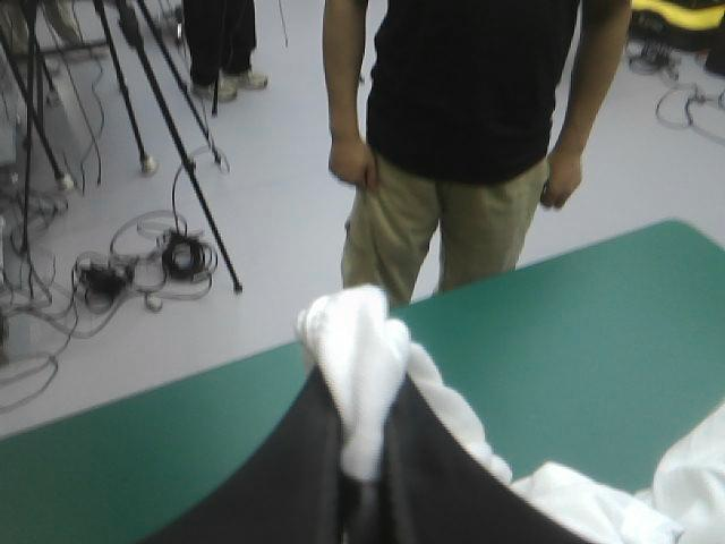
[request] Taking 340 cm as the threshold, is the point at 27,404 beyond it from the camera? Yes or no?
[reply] No
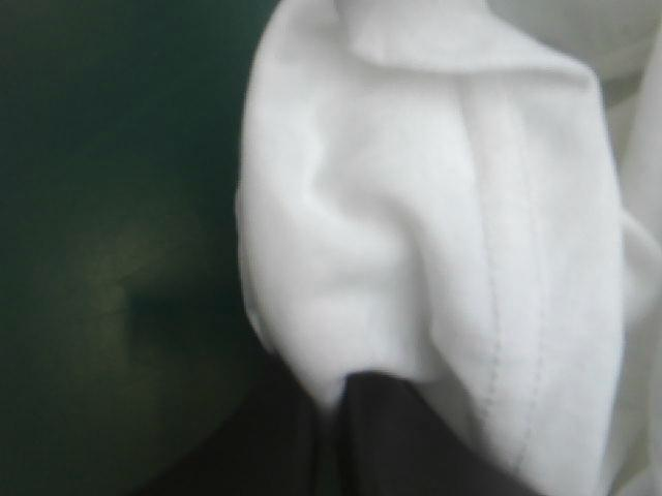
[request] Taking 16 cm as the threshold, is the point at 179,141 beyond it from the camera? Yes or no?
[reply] No
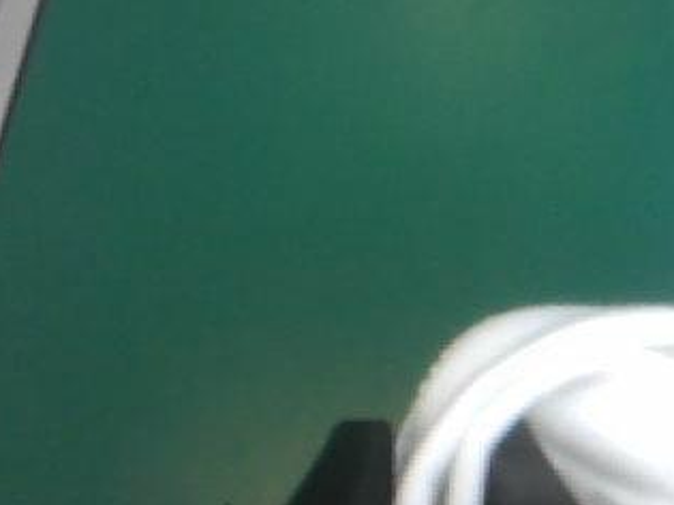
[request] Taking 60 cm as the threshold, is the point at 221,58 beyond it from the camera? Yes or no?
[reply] No
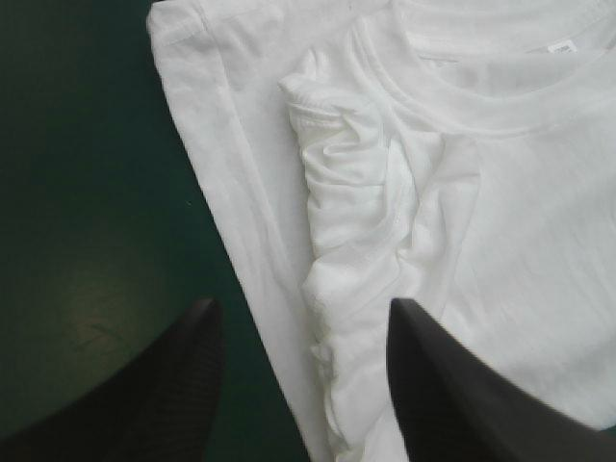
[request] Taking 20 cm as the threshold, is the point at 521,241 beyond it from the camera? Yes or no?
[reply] Yes
